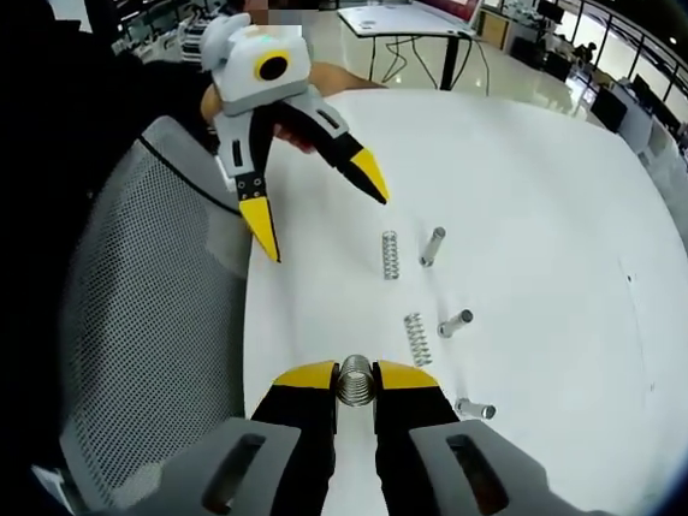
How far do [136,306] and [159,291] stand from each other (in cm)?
3.0

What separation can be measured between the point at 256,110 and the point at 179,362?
244mm

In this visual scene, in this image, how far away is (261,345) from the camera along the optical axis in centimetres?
24.0

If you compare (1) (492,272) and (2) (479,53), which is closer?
(1) (492,272)

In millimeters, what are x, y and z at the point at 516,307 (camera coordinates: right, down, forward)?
(194, 56, 236)

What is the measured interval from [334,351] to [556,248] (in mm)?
323

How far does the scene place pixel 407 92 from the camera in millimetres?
455

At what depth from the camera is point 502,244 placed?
27.4cm

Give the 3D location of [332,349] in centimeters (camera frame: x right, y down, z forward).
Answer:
(-1.1, 8.8, 23.5)

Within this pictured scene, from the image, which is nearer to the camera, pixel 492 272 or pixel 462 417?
pixel 462 417

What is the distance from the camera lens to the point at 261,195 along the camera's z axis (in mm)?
173

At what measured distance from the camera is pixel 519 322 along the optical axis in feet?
0.746

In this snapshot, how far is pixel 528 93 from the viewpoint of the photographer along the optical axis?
72.92 inches

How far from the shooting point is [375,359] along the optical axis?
0.227 metres

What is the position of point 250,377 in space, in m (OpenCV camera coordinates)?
(-0.094, 0.120, 0.225)

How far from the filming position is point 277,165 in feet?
1.187

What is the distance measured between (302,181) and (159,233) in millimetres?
204

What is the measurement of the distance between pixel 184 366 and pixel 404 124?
47.3 centimetres

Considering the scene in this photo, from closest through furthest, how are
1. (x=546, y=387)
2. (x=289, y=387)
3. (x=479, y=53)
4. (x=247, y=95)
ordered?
(x=289, y=387) → (x=247, y=95) → (x=546, y=387) → (x=479, y=53)

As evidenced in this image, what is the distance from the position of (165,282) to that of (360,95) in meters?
0.484

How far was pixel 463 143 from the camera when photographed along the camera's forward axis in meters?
0.366

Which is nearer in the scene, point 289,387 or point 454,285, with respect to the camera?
point 289,387

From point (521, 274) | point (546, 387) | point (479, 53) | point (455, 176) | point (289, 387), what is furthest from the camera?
point (479, 53)
